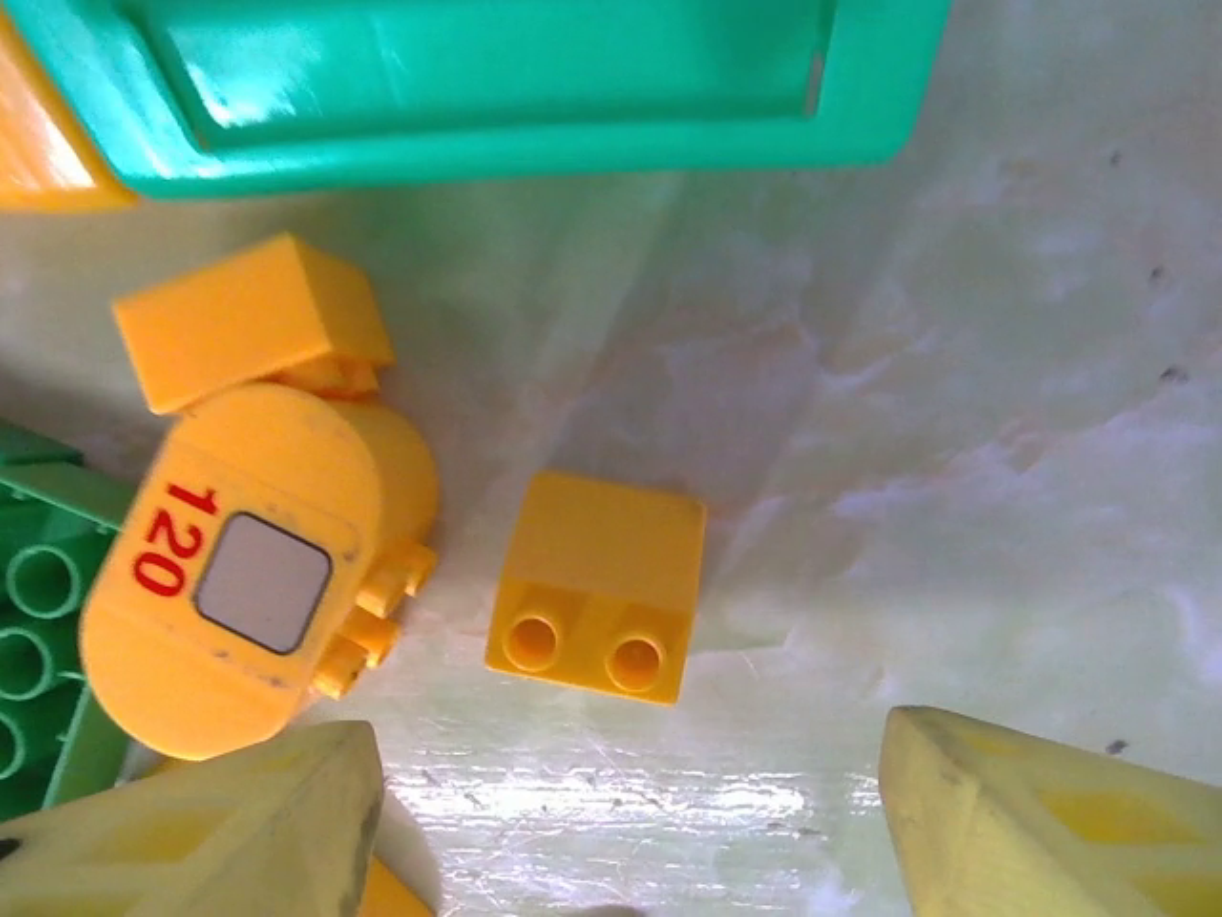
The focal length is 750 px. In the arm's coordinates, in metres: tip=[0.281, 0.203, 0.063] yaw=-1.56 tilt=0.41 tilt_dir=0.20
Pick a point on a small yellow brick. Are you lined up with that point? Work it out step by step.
Small yellow brick: at (598, 583)
Where the gripper would land: (642, 683)
Offset right in the picture ≈ -0.007 m
Offset up in the picture ≈ 0.014 m
Picture right, in the arm's axes = (cos(yaw), sin(yaw)) = (cos(-1.56), sin(-1.56)) = (0.011, -1.000)
Picture up, in the arm's axes = (-sin(yaw), cos(yaw)) = (1.000, 0.011)
Move = offset right · picture right + offset up · picture up = -0.007 · (0.011, -1.000) + 0.014 · (1.000, 0.011) = (0.014, 0.007) m
New position = tip + move = (0.281, 0.203) + (0.014, 0.007) = (0.295, 0.210) m
Distance to move = √(0.014² + 0.007²) = 0.016 m
Lined up (within 0.02 m)? 0.016 < 0.02, so yes
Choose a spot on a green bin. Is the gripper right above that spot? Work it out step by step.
Green bin: at (478, 77)
Where the gripper would land: (642, 683)
Offset right in the picture ≈ -0.020 m
Offset up in the picture ≈ 0.090 m
Picture right, in the arm's axes = (cos(yaw), sin(yaw)) = (cos(-1.56), sin(-1.56)) = (0.011, -1.000)
Picture up, in the arm's axes = (-sin(yaw), cos(yaw)) = (1.000, 0.011)
Move = offset right · picture right + offset up · picture up = -0.020 · (0.011, -1.000) + 0.090 · (1.000, 0.011) = (0.090, 0.021) m
New position = tip + move = (0.281, 0.203) + (0.090, 0.021) = (0.371, 0.224) m
Distance to move = √(0.090² + 0.021²) = 0.092 m
Lined up (within 0.02 m)? 0.092 ≥ 0.02, so no
